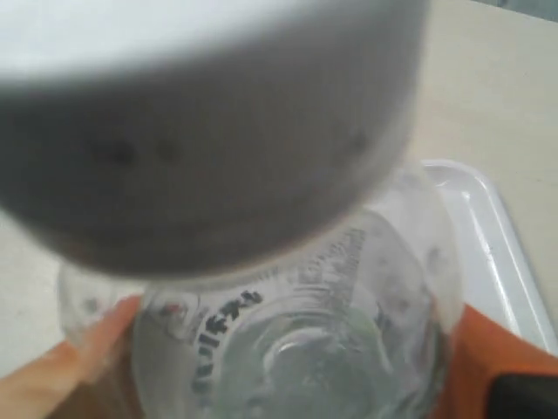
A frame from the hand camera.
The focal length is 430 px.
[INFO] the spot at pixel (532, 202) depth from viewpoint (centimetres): 28.7
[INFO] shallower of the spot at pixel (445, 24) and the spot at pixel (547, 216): spot at pixel (547, 216)
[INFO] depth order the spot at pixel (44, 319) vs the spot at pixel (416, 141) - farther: spot at pixel (416, 141)
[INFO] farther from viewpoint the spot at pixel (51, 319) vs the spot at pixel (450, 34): spot at pixel (450, 34)
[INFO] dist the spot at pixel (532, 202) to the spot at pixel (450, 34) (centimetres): 21.0
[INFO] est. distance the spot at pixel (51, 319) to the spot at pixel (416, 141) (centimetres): 28.2
